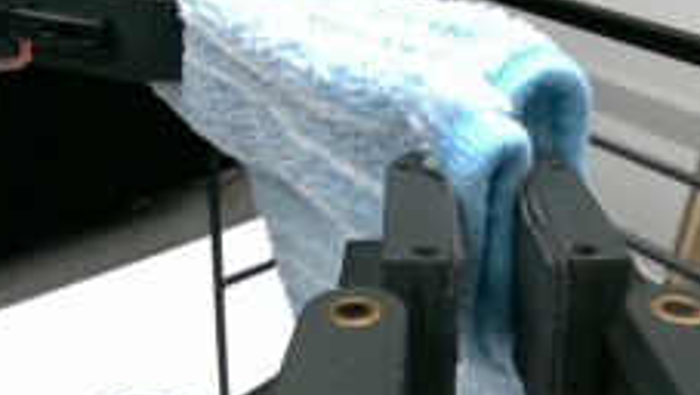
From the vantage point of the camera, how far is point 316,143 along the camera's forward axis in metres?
0.135

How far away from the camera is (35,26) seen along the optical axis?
178 mm

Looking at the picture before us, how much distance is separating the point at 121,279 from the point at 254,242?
4.61 inches

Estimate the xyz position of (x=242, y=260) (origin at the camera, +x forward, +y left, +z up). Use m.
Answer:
(0.610, 0.094, -0.055)

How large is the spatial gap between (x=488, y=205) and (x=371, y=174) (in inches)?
1.14

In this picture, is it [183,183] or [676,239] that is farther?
[183,183]

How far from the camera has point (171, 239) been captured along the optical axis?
5.693 feet

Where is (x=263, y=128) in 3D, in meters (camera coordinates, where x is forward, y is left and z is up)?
(0.155, 0.019, 0.016)

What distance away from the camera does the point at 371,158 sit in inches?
4.65

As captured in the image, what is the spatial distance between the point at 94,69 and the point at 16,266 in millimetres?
1604

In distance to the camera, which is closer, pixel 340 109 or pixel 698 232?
pixel 340 109

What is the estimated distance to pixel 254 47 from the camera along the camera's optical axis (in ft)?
0.497

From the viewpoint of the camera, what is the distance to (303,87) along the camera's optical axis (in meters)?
0.134

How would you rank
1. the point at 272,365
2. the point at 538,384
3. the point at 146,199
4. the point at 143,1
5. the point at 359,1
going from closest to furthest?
the point at 538,384, the point at 359,1, the point at 143,1, the point at 272,365, the point at 146,199

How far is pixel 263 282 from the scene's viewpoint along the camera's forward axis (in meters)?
0.586

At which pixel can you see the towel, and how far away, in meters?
[365,106], 0.116 meters

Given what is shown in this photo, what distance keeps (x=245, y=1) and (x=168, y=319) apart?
419 mm

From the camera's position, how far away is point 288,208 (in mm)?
158
